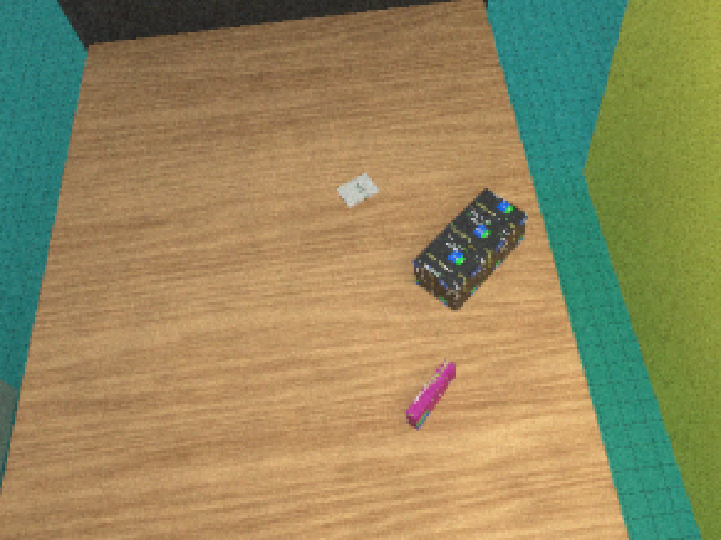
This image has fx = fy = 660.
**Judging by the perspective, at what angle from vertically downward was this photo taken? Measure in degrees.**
32°

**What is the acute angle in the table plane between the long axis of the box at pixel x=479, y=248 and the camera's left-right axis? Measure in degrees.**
47°

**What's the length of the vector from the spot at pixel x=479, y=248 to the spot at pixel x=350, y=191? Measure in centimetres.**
25.0 cm

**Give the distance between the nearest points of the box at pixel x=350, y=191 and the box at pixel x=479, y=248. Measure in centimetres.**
15.3 cm

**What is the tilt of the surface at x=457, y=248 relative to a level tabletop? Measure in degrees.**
0°

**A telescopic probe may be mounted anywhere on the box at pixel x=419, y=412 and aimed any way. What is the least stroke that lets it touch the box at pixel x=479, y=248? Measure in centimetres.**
8.8 cm

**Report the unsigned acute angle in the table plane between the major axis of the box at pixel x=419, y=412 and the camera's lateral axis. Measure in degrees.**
52°

